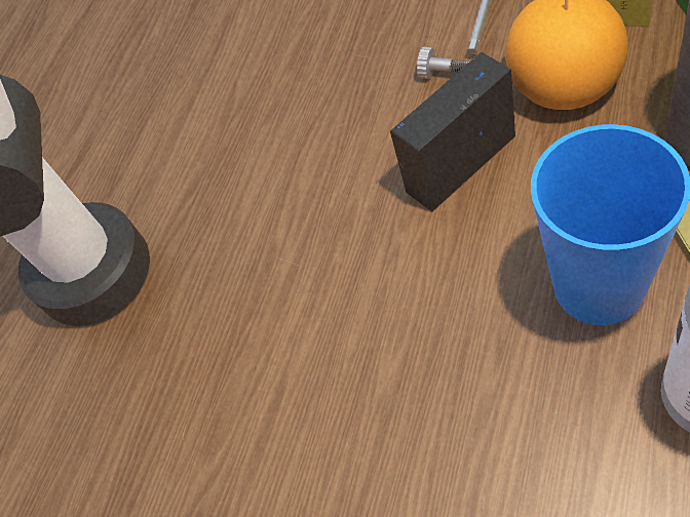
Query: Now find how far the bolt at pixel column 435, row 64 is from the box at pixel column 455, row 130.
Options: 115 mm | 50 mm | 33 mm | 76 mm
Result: 115 mm
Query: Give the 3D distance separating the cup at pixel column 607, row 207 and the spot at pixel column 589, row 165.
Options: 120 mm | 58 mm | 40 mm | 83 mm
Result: 40 mm
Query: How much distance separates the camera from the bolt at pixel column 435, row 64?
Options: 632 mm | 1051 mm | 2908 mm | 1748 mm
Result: 632 mm
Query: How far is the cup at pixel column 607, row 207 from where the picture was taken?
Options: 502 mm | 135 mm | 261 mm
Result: 502 mm
